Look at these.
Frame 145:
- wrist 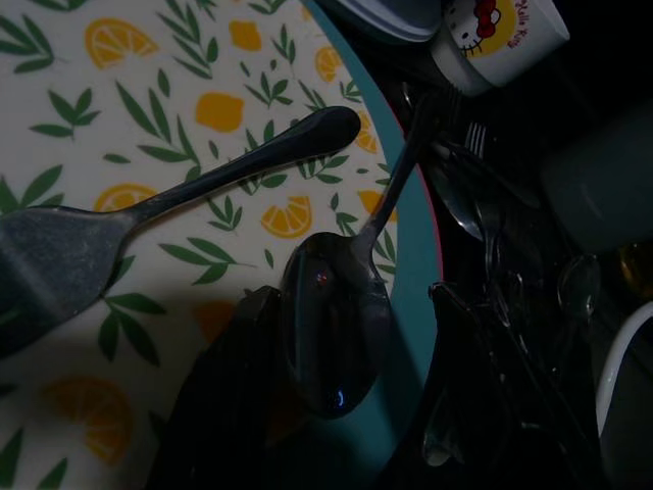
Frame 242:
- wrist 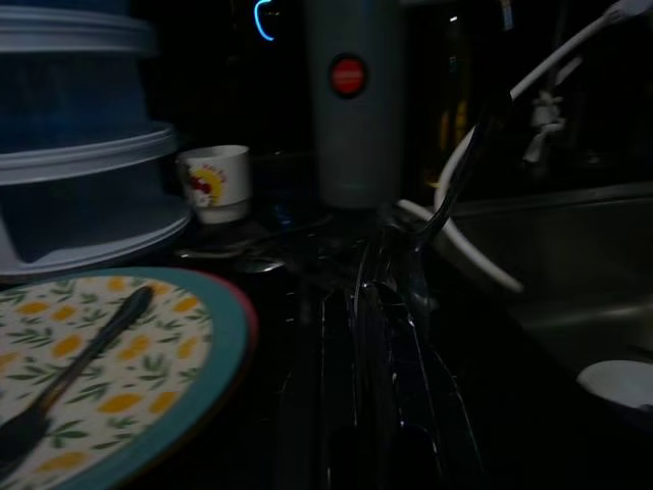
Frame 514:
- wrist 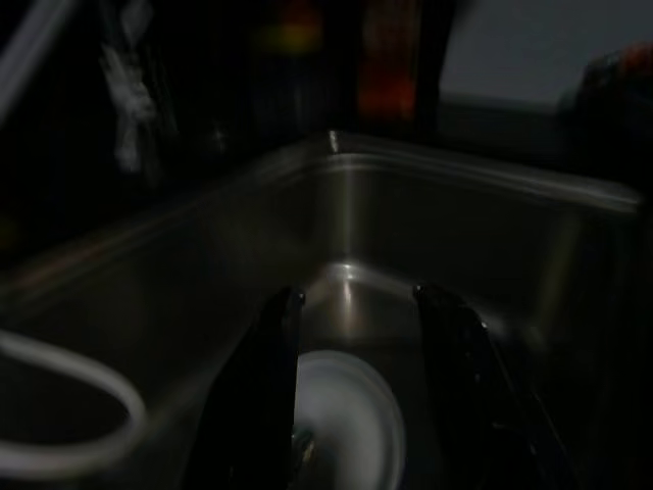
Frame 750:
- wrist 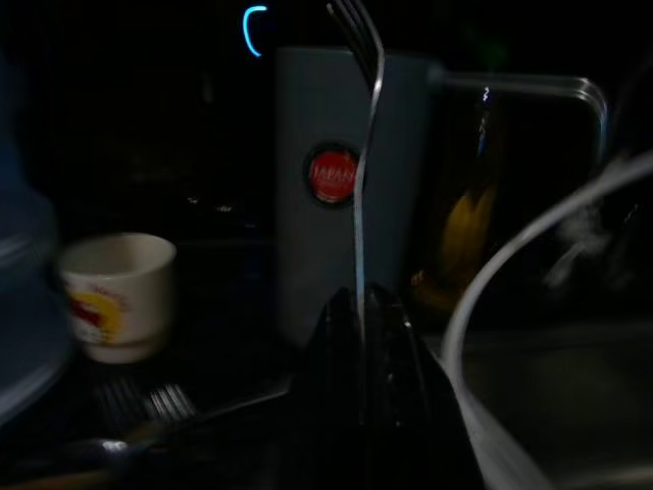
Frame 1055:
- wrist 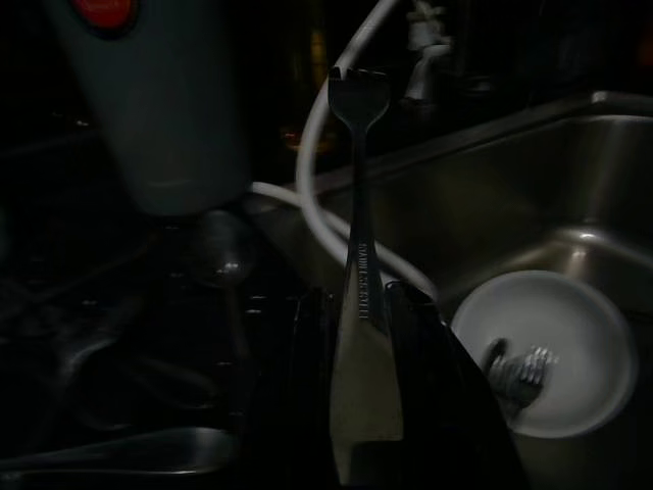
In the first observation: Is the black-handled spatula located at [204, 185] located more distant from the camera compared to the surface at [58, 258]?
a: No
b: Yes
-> b
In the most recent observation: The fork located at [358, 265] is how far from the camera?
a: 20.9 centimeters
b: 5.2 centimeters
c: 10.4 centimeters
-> c
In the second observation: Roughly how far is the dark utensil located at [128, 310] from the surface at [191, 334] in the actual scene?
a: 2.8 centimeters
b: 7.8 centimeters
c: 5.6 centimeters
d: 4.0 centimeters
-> c
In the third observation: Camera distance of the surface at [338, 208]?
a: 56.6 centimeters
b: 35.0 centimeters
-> a
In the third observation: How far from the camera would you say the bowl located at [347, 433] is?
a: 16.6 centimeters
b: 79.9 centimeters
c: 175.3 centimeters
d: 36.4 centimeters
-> d
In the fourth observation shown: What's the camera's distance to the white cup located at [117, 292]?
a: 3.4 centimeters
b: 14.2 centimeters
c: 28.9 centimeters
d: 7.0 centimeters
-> c
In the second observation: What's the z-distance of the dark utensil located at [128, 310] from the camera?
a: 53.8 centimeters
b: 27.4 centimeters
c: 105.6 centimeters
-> b
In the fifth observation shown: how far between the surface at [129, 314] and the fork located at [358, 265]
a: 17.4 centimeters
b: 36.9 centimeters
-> a
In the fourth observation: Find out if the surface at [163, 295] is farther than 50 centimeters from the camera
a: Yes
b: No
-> b
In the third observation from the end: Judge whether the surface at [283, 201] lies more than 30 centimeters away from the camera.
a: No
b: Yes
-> b
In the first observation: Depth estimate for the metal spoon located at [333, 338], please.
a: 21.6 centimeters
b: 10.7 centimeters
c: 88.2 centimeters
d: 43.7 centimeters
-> b
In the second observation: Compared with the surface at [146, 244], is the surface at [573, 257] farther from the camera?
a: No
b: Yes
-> b
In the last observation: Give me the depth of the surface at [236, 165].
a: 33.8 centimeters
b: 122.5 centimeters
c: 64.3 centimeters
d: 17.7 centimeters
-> a
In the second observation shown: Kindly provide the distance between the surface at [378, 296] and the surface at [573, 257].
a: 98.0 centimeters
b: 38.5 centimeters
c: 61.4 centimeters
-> c
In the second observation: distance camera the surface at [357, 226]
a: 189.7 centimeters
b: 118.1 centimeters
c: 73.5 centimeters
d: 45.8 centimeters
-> d
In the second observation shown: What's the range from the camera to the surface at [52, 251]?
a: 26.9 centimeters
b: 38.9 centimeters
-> b
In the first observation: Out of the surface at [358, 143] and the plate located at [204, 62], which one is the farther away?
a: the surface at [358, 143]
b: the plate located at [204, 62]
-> a
